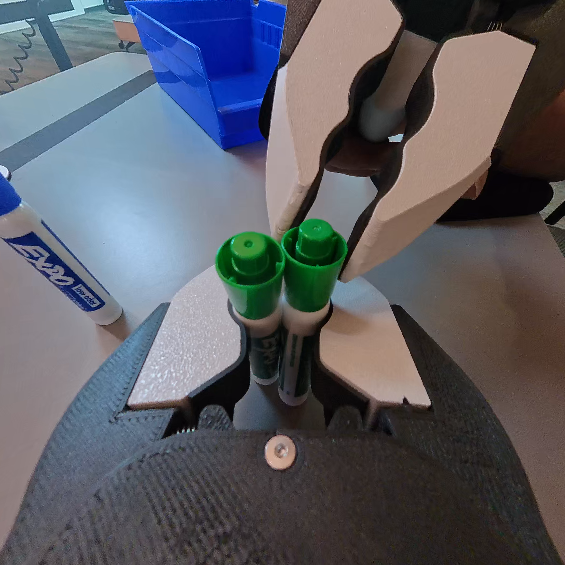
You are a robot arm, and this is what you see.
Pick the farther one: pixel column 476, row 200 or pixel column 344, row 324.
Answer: Pixel column 476, row 200.
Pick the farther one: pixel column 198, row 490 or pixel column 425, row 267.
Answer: Pixel column 425, row 267.
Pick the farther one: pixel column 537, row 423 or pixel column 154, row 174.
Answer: Pixel column 154, row 174.
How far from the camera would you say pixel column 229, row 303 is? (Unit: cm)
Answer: 9.3 centimetres.
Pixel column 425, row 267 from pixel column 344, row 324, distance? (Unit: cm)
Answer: 17.4 centimetres.
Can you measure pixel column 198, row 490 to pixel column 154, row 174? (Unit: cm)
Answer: 31.9 centimetres.
